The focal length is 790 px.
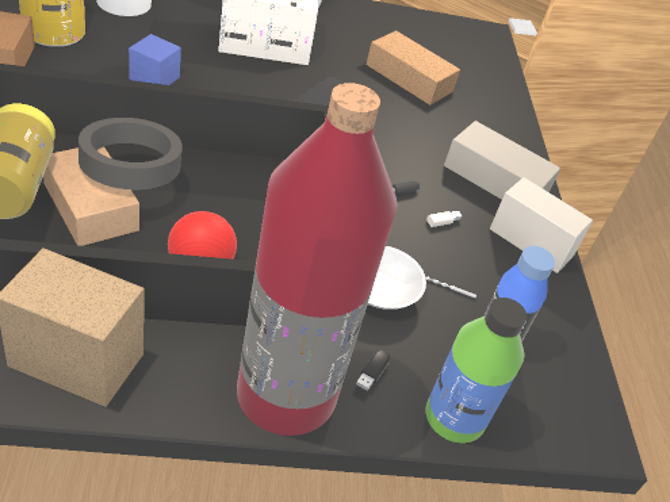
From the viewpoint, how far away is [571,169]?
1.768m

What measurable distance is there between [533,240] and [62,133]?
0.529 metres

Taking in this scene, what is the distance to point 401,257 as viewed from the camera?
81.4 centimetres

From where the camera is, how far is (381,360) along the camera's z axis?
2.380ft

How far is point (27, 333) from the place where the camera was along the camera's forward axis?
2.038 ft

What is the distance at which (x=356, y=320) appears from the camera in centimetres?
58.3

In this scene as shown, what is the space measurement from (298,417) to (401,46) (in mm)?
607

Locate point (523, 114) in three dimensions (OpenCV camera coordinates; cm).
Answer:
(26.0, -18.9, 108.0)

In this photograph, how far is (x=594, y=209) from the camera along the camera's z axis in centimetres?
189.7

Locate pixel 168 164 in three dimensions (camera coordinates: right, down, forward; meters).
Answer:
(-0.160, -0.084, 0.769)

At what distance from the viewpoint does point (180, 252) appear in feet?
2.382

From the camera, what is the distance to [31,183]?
27.85 inches

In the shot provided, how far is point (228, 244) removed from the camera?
0.735 m

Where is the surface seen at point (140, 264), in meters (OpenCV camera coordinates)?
(-0.163, 0.011, 0.673)
